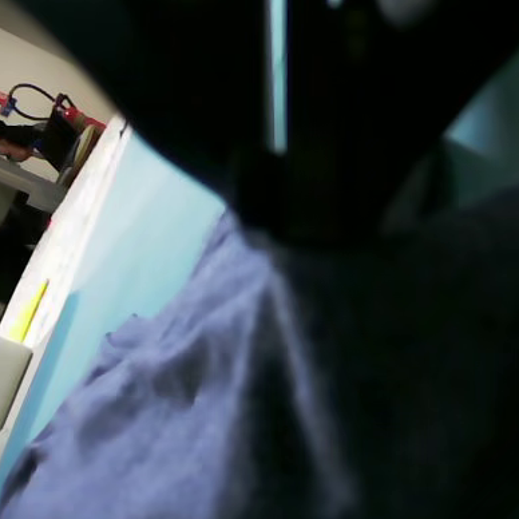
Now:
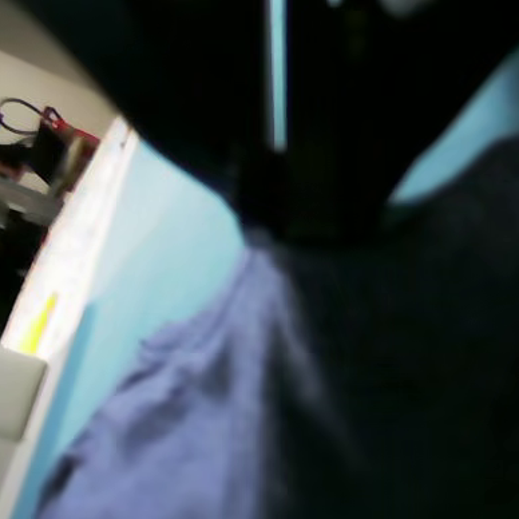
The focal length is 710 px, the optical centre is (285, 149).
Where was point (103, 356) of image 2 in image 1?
[78, 347]
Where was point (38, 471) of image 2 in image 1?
[6, 463]
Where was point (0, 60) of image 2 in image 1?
[16, 45]
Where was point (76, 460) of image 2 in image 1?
[40, 454]
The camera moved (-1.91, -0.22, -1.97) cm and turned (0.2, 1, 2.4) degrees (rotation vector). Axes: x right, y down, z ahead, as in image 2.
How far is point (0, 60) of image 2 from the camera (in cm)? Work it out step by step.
Same point in image 1: (16, 45)
Lens distortion: small
Corrected for the turn = (16, 45) rotated by (-0.2, -1, -2.4) degrees = (-2, 59)
Parallax in x = -2 - 0 = -2 px, too small to triangulate
Estimated depth: about 396.4 cm
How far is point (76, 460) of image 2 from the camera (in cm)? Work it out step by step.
Same point in image 1: (40, 454)
Lens distortion: small
Corrected for the turn = (40, 454) rotated by (-0.2, -1, -2.4) degrees = (39, 469)
Parallax in x = 39 - 76 = -37 px
Pixels from centre = 39 - 285 = -246 px
Depth = (focal length * move right - pixels from centre * move ahead) / parallax = (710 * (-1.91) - (-246) * (-1.97)) / (-37) = (-1356.1 - 484.62) / (-37) = -1840.72 / (-37) = 49.7 cm
